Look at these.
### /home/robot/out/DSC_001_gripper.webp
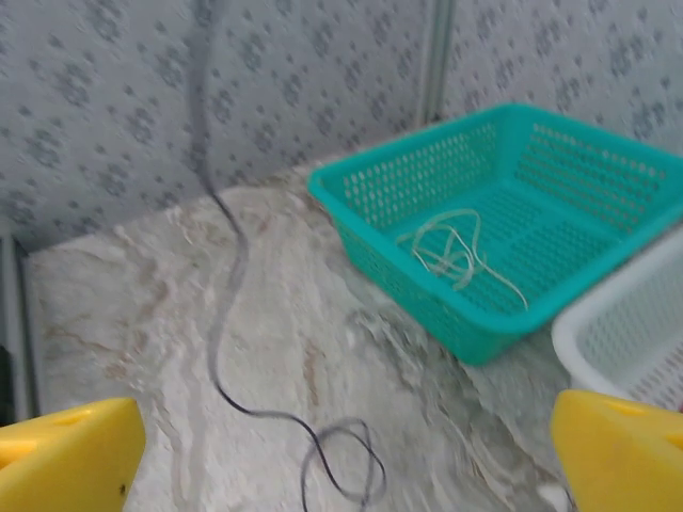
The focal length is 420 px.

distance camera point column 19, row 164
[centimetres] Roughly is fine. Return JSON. {"estimate_cm": 50}
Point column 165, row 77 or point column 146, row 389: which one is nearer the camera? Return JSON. {"estimate": "point column 146, row 389"}
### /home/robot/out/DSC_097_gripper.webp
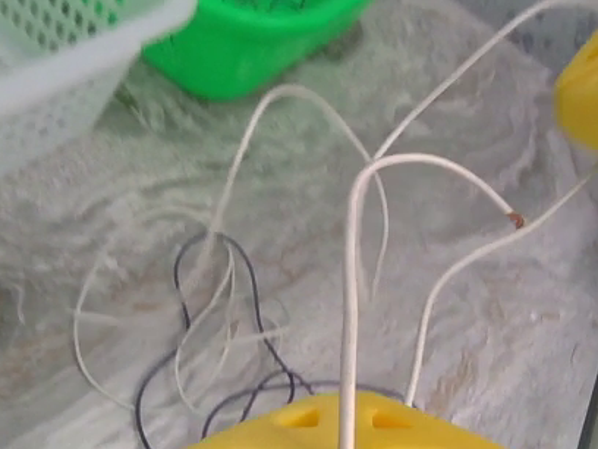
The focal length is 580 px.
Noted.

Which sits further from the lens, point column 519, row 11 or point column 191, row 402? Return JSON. {"estimate": "point column 519, row 11"}
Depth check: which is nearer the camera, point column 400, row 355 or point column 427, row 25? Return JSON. {"estimate": "point column 400, row 355"}
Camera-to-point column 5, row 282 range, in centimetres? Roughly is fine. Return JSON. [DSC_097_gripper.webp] {"estimate_cm": 28}
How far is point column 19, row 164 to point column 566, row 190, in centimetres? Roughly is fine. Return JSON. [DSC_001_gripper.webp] {"estimate_cm": 68}
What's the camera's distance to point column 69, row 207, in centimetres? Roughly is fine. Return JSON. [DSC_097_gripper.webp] {"estimate_cm": 31}
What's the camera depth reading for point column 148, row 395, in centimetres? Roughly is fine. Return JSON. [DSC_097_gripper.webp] {"estimate_cm": 27}
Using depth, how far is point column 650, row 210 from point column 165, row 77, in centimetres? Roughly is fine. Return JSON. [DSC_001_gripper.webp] {"estimate_cm": 61}
